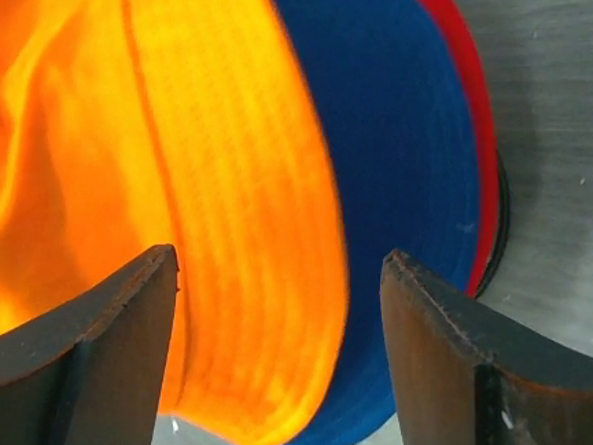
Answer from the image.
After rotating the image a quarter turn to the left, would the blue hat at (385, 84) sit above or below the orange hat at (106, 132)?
Above.

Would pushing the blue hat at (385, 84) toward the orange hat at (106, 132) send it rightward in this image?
No.

